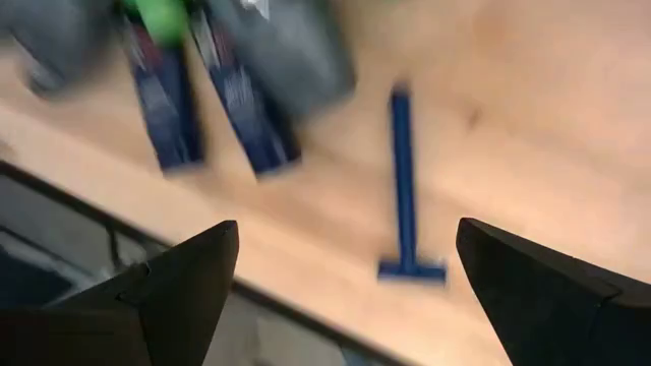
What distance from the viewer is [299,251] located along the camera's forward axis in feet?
0.805

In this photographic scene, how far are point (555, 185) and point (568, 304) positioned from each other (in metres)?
0.135

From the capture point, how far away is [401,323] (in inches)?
9.90

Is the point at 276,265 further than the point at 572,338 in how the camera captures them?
Yes

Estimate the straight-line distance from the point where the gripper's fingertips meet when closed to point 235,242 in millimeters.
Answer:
39

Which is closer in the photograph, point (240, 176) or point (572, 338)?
point (572, 338)

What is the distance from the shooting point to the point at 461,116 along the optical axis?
0.170 metres

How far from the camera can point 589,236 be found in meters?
0.185

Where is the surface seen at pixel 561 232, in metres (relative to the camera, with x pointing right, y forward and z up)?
(0.136, 0.188, -0.028)

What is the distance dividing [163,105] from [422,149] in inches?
6.09

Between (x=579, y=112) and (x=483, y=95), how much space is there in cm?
4.4

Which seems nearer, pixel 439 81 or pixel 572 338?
pixel 572 338

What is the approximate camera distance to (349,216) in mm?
218

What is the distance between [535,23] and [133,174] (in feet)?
0.901

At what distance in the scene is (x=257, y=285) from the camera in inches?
10.88

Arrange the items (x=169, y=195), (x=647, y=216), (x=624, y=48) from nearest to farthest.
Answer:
(x=624, y=48)
(x=647, y=216)
(x=169, y=195)

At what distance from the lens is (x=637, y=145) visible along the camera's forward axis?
0.155m

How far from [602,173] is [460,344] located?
153 millimetres

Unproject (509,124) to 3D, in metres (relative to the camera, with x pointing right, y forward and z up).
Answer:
(0.094, 0.166, 0.030)

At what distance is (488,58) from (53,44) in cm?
25.1

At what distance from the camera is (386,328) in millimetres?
259

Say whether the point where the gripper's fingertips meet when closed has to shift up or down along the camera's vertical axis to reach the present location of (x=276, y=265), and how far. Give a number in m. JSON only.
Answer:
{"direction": "down", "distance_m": 0.046}

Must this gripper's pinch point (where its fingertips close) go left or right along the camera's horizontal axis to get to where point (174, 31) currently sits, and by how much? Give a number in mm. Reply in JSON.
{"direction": "left", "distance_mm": 91}

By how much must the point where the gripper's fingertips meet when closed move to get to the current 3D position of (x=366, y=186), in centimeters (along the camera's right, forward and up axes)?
(1.6, 9.6, 1.6)

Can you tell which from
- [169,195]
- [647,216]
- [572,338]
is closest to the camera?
[572,338]

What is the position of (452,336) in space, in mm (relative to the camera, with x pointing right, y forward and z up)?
(95, 243, -113)

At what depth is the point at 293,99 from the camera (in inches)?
6.90
